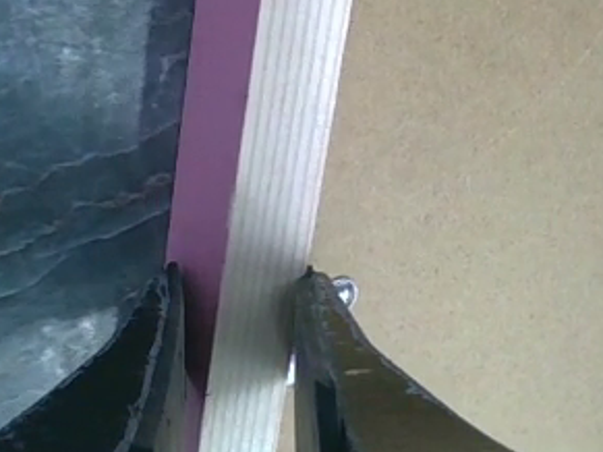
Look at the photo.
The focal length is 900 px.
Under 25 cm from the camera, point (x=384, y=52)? Yes
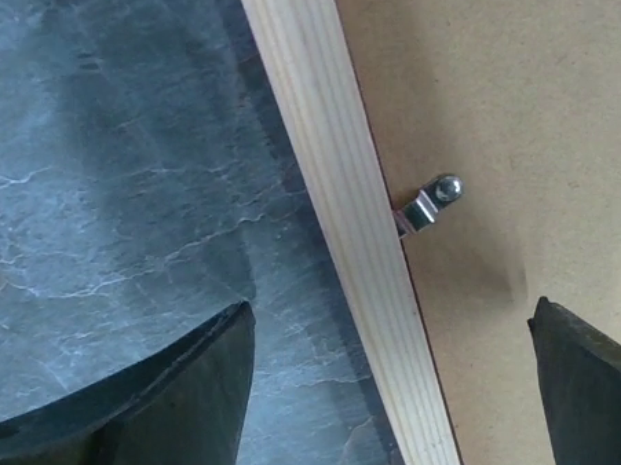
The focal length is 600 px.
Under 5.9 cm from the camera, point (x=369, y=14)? No
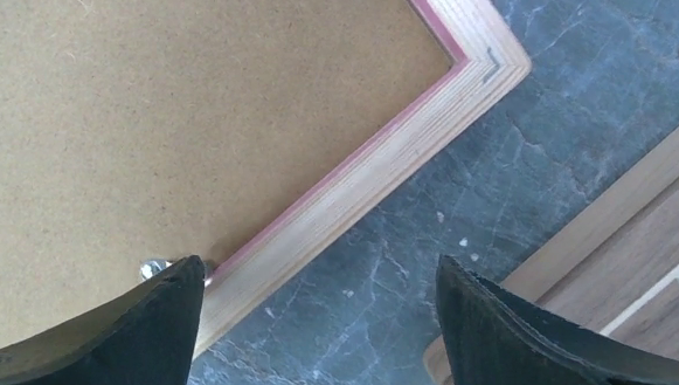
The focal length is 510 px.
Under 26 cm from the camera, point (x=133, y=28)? Yes
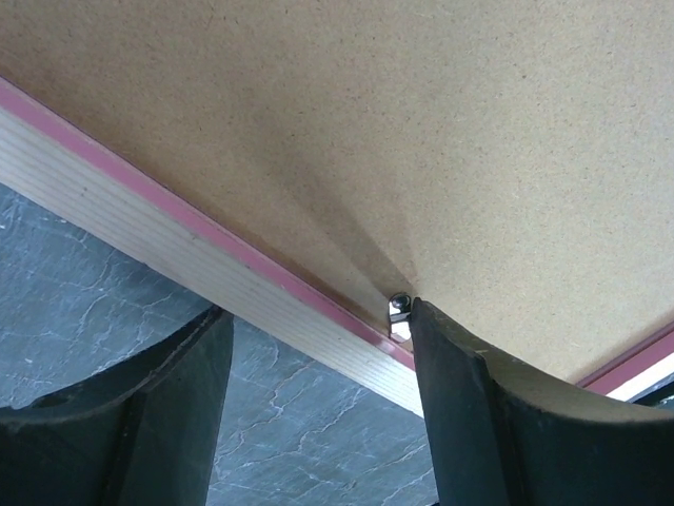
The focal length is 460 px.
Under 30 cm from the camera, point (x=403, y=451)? Yes
